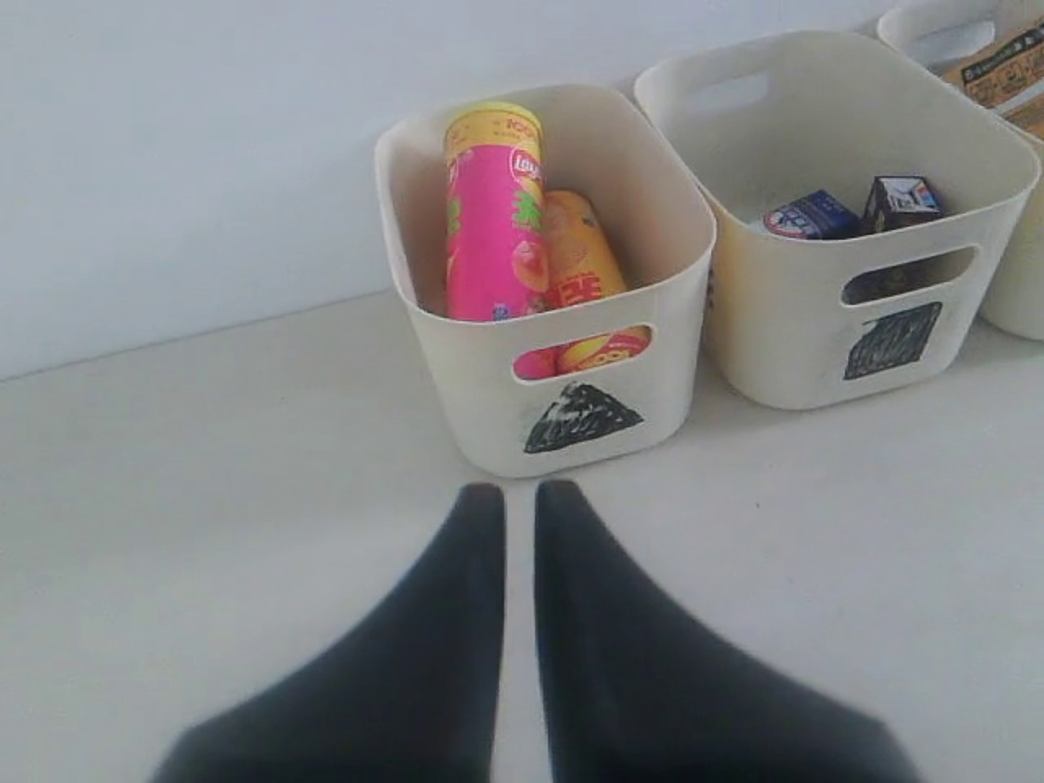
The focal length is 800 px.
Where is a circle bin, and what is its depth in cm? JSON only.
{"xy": [780, 118], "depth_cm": 62.2}
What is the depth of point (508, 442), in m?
0.47
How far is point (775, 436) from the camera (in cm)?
50.0
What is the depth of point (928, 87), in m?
0.51
